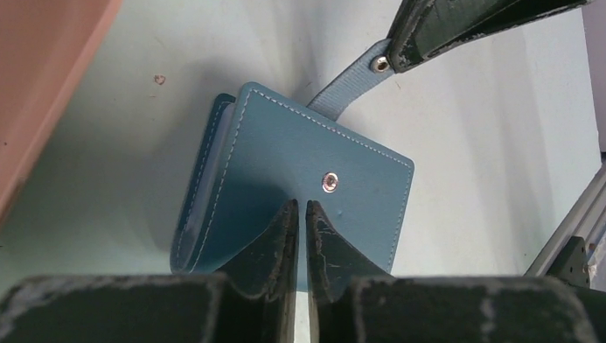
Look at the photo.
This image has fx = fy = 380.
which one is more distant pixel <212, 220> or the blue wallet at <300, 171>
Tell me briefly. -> The blue wallet at <300, 171> is further.
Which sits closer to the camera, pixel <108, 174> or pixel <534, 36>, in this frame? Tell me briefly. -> Pixel <108, 174>, it seems.
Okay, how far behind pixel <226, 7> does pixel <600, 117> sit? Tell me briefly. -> Estimated 14.9 inches.
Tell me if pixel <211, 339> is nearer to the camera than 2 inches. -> yes
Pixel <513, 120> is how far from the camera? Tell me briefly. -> Looks like 13.0 inches.
